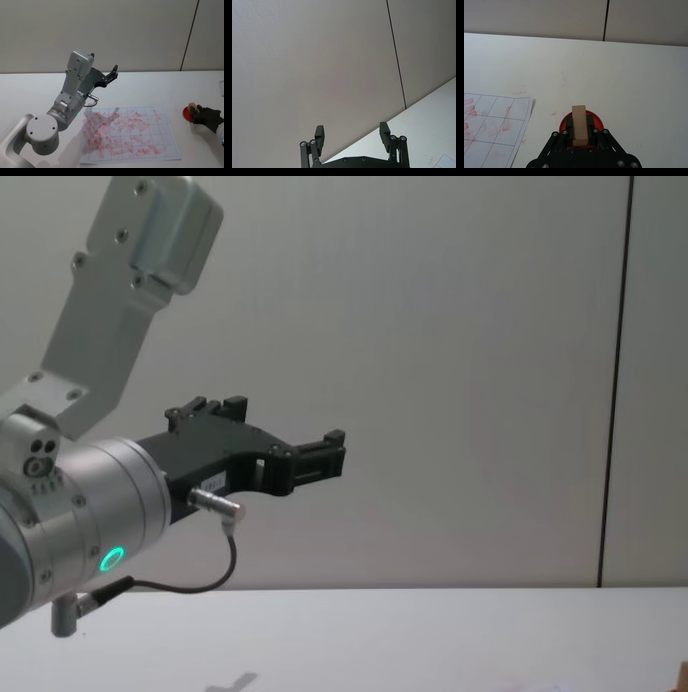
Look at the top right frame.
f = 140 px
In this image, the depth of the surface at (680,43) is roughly thirteen inches.
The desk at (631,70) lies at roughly eleven inches from the camera.
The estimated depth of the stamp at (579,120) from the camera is six inches.
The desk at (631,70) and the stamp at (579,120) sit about seven inches from each other.
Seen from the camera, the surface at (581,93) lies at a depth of ten inches.
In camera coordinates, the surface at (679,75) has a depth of eleven inches.
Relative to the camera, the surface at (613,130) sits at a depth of nine inches.
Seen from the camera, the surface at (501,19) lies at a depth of fifteen inches.
